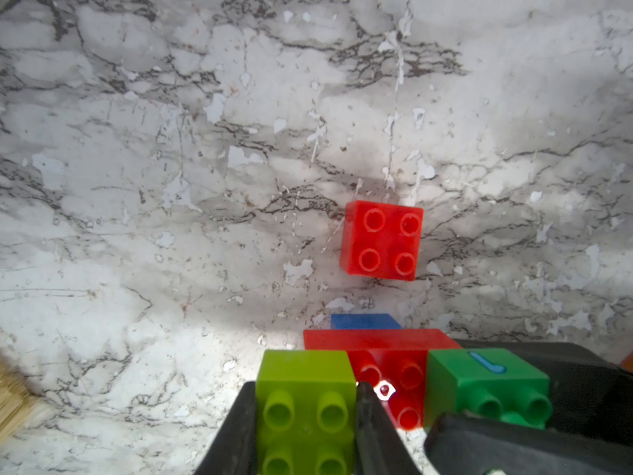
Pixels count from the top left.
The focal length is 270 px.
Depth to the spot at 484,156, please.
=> Its depth is about 0.143 metres.
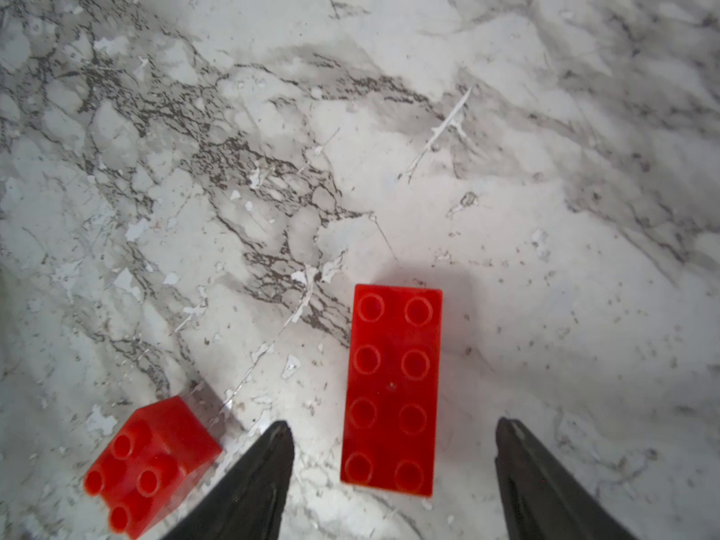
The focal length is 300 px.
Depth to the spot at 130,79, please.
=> Its depth is about 0.169 metres.
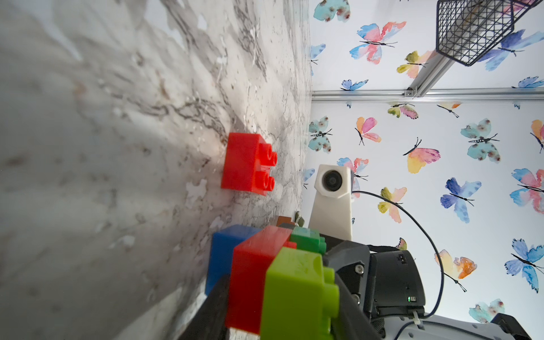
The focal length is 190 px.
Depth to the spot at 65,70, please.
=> Its depth is about 0.040 metres.
